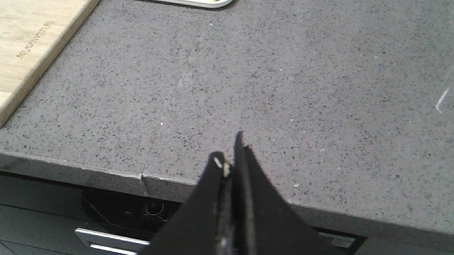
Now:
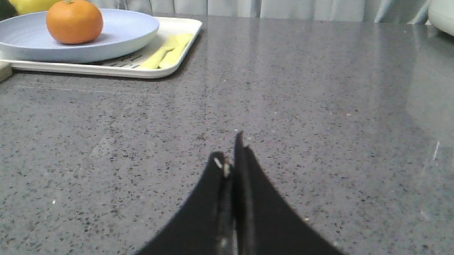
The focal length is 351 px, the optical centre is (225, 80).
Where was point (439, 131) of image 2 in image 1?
[447, 78]
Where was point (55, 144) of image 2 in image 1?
[152, 75]
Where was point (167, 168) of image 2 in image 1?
[230, 102]
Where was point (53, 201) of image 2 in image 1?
[161, 123]
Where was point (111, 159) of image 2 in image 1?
[192, 91]
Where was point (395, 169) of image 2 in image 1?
[397, 114]
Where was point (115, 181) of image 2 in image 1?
[197, 111]
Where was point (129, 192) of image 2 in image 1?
[207, 120]
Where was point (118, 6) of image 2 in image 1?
out of view
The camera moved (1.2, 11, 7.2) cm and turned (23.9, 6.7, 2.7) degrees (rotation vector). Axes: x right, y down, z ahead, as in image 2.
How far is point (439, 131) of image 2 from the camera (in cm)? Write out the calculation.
Same point in image 1: (447, 78)
Lens distortion: small
With the camera's turn undone = (447, 78) rotated by (-23.9, -6.7, -2.7) degrees = (411, 218)
Disparity in y = 218 - 131 = 87 px
Pixels from centre = 218 - 80 = 138 px
Depth = (focal length · move down - pixels from centre · move ahead) / disparity = (351 · 11 - 138 · 7.2) / 87 = (3861 - 993.6) / 87 = 2867.4 / 87 = 33.0 cm
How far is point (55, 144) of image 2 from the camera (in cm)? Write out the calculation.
Same point in image 1: (152, 75)
Lens distortion: small
With the camera's turn undone = (152, 75) rotated by (-23.9, -6.7, -2.7) degrees = (102, 237)
Disparity in y = 237 - 144 = 93 px
Pixels from centre = 237 - 80 = 157 px
Depth = (focal length · move down - pixels from centre · move ahead) / disparity = (351 · 11 - 157 · 7.2) / 93 = (3861 - 1130.4) / 93 = 2730.6 / 93 = 29.4 cm
